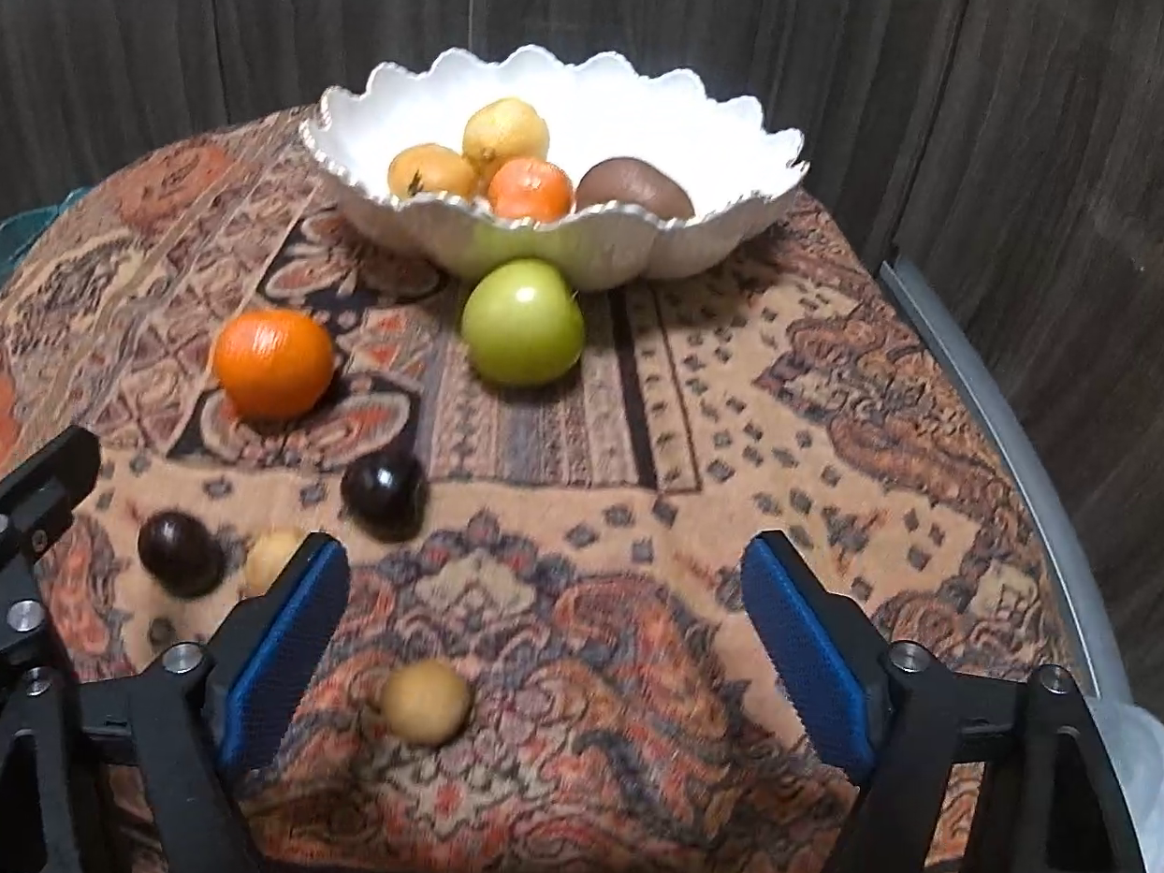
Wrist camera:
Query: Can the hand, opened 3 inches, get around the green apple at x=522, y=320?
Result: Yep
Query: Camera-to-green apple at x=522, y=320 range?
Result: 8.1 inches
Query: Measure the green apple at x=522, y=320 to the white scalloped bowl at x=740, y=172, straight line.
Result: 8.0 inches
